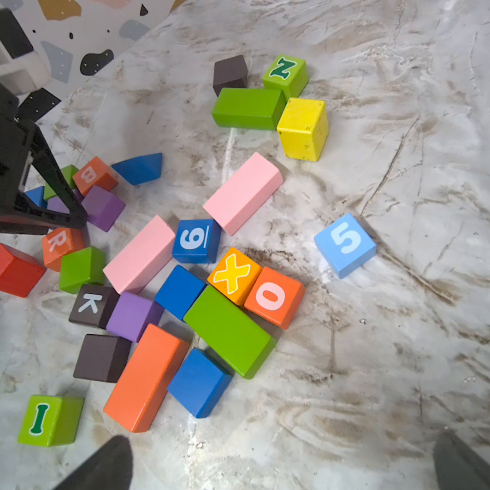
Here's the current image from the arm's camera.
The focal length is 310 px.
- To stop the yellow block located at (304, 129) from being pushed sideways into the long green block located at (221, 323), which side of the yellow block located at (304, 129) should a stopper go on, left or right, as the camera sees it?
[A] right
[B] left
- B
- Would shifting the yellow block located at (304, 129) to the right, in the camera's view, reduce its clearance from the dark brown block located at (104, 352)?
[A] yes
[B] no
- B
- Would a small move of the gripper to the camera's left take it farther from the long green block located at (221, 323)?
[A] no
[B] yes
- A
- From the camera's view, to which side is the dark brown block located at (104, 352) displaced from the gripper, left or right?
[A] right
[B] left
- B
